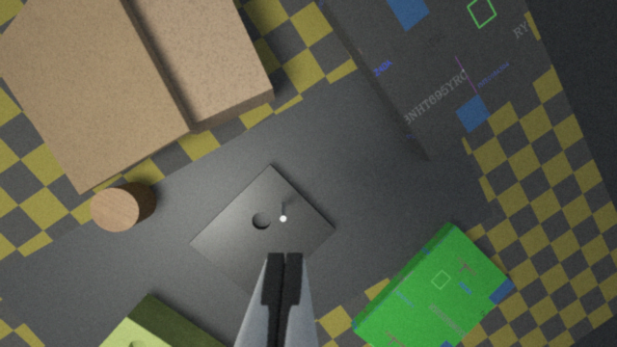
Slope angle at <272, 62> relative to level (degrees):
0
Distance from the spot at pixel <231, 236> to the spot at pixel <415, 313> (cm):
24.1
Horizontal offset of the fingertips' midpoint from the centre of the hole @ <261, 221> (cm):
4.1
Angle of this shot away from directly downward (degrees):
10
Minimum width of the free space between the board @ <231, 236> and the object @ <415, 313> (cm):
10.3
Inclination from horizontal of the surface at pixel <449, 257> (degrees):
0
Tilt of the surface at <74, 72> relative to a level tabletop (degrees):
22
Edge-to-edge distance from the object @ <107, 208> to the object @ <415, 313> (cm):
26.8
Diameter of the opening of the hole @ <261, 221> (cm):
2.1
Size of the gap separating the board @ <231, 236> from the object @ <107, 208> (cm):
5.0
